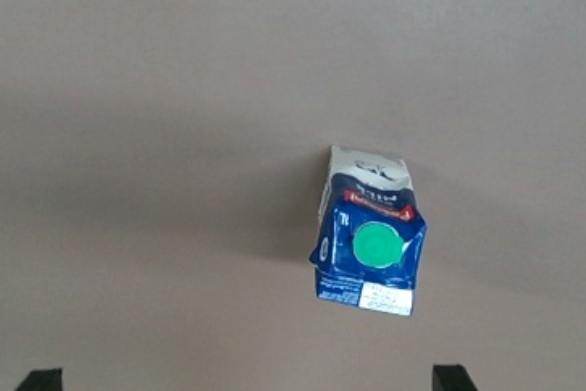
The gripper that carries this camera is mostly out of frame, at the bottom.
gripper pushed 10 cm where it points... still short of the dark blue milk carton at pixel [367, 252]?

Yes.

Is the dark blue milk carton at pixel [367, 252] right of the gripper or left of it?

Going by the photo, right.

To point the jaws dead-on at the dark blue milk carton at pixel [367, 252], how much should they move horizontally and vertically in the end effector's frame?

It's 6.9 cm right and 4.6 cm down.

